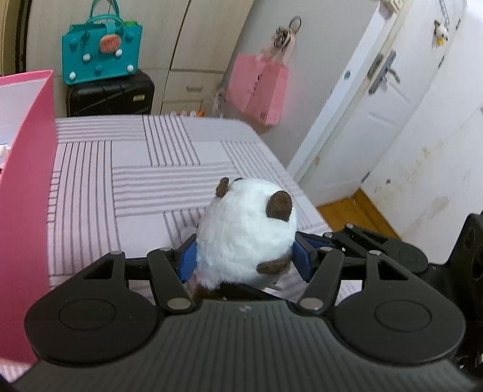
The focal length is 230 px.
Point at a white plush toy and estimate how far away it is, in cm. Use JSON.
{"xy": [246, 234], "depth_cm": 11.7}
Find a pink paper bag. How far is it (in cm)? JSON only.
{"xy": [258, 87], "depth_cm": 89.2}
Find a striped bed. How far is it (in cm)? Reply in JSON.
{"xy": [136, 169], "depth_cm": 26.2}
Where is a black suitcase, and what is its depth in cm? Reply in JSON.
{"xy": [110, 95], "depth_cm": 64.3}
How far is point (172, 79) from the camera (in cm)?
98.8
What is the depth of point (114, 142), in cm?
27.8
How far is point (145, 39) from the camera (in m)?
0.745
